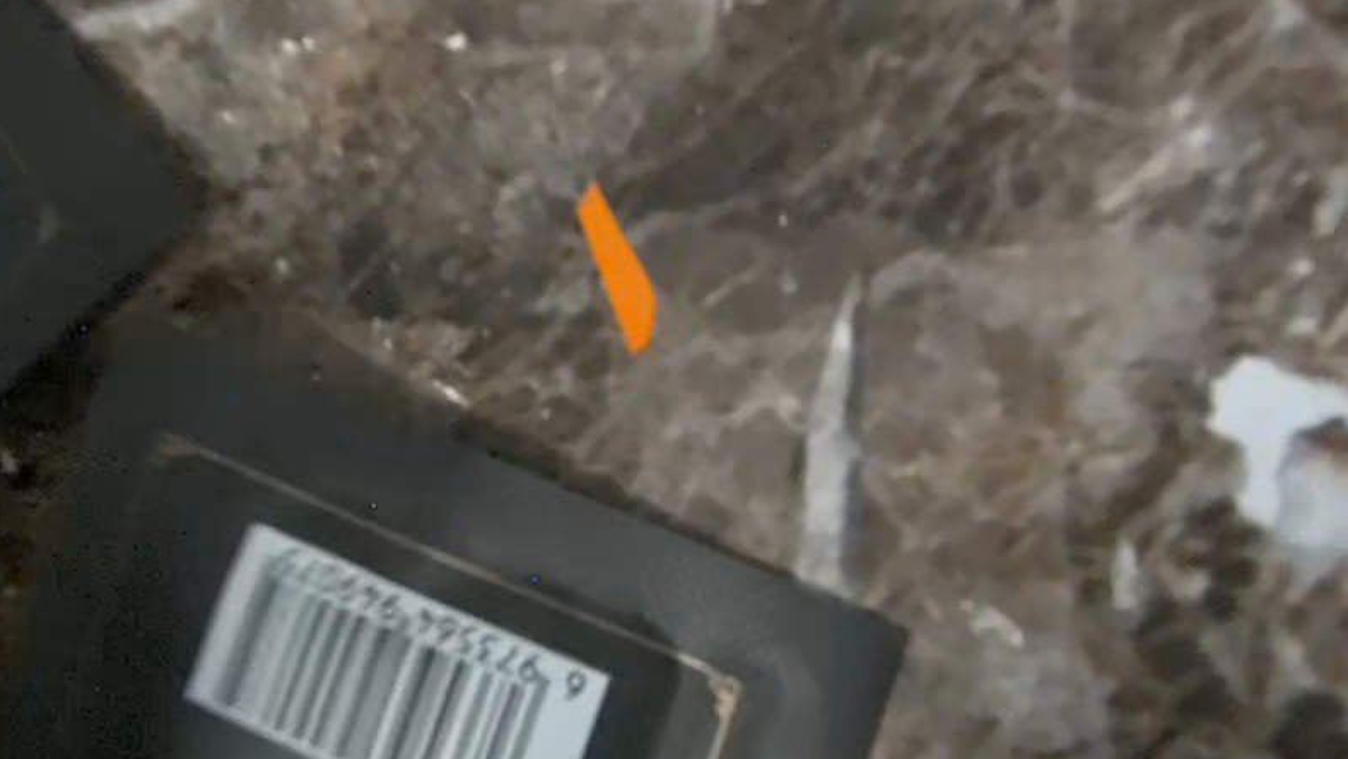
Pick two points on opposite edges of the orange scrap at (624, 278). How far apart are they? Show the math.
Real span ~ 1.5 cm
Edges: (587, 187), (650, 342)
Apparent span = sqrt((650 - 587)**2 + (342 - 187)**2) = 167 px
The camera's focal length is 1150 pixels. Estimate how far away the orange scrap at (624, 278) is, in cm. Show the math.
Depth = focal length * real span / apparent span = 1150 * 1.5 / 167 = 10.3 cm
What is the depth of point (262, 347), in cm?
12.0
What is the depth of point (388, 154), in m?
0.12
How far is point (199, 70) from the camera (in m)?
0.13
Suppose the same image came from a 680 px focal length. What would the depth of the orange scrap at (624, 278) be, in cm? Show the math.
Depth = focal length * real span / apparent span = 680 * 1.5 / 167 = 6.1 cm
